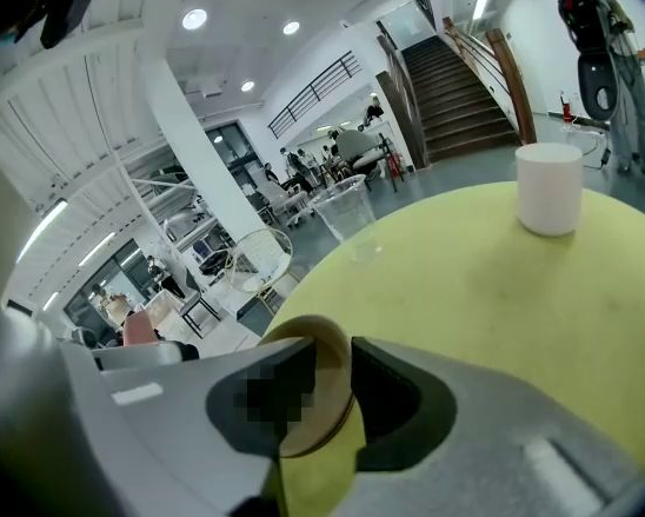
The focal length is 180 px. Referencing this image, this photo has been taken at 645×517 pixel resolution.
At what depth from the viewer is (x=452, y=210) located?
0.846 ft

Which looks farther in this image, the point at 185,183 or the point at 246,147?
the point at 246,147

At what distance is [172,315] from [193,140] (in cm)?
283.2

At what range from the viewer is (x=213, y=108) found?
4675mm

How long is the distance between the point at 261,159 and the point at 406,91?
5.580 m

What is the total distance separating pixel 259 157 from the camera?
20.225 ft

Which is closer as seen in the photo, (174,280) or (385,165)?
(385,165)

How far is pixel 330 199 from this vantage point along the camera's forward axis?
23.2cm

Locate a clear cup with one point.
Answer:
(345,207)

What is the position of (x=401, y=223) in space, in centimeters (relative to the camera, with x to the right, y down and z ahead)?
(15.2, -6.7, 31.8)

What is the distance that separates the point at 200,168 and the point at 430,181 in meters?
2.093

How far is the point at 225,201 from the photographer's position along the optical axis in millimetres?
1346

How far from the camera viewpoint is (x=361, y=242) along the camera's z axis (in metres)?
0.277

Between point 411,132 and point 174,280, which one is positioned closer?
point 411,132

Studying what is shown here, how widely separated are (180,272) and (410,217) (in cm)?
516.0

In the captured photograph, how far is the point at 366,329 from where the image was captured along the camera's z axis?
7.40 inches

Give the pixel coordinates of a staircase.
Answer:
(460, 90)

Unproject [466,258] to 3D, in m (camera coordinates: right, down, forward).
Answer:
(0.173, 0.002, 0.177)

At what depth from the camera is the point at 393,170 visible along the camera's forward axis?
2142 millimetres
